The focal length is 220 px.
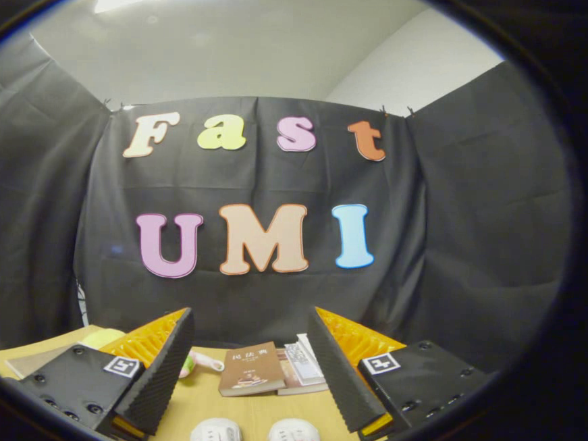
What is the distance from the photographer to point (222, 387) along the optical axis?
371 millimetres

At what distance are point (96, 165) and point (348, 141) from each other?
1.39 metres

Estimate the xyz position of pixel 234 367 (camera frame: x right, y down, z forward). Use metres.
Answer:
(-0.146, 0.483, 0.482)

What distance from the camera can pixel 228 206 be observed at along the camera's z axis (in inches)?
36.88

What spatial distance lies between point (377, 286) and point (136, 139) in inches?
59.41

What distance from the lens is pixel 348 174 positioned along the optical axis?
1.06 m

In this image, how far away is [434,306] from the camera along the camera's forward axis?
0.78 metres

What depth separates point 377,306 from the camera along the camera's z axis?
2.841 ft

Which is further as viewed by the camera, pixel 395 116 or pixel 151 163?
pixel 395 116

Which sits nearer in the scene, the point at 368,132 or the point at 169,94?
the point at 368,132

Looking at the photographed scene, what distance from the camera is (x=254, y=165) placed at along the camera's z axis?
3.277ft

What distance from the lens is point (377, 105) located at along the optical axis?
1.50 meters

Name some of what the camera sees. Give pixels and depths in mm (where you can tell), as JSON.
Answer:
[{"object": "book", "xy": [250, 368], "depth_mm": 471}, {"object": "table", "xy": [250, 409]}, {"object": "shoes", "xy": [292, 440]}]

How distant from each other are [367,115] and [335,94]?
1462 mm

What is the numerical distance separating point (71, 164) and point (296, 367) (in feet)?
4.42

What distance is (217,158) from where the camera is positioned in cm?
98.2

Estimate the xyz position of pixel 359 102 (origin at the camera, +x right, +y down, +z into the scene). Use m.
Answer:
(0.672, -1.255, 1.758)

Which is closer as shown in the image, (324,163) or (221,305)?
(221,305)
